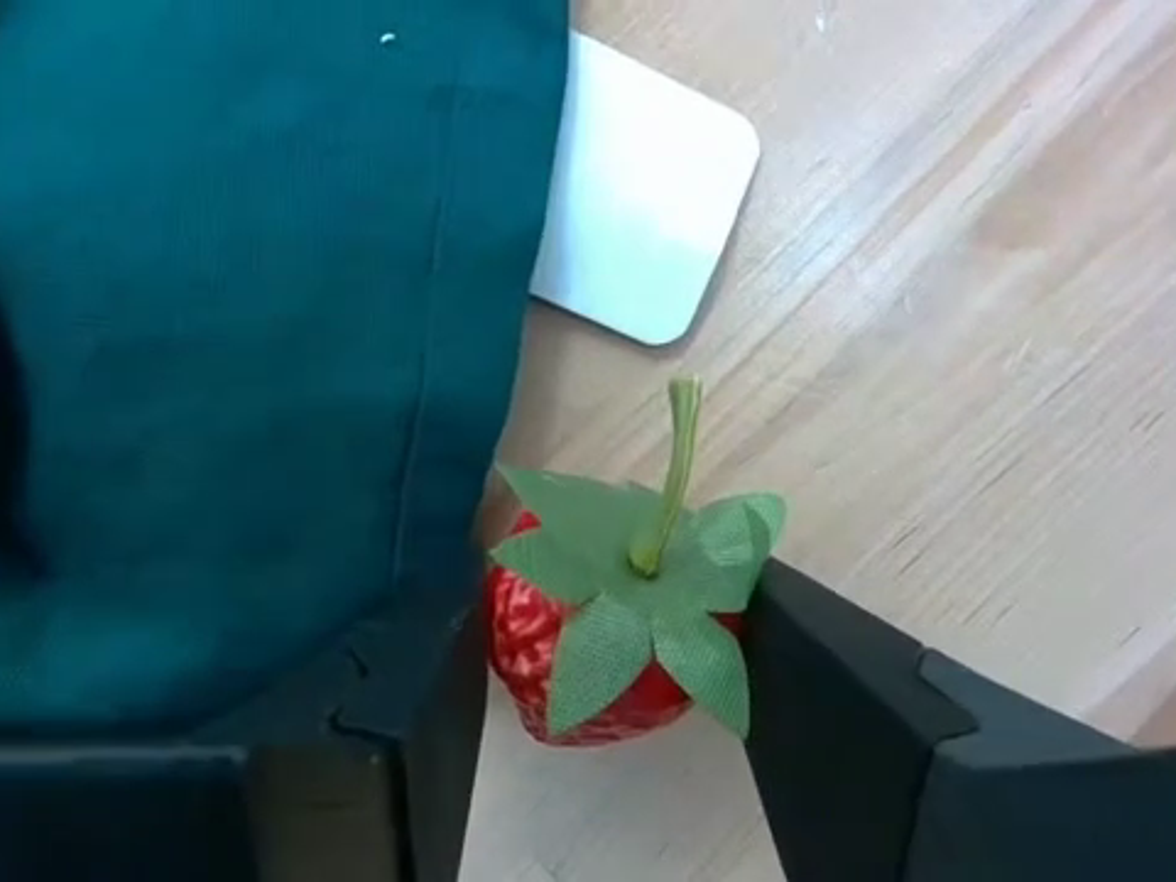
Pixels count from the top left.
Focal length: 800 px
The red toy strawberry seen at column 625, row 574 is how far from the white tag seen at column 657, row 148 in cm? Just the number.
6.2
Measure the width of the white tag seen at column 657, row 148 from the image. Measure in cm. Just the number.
2.8
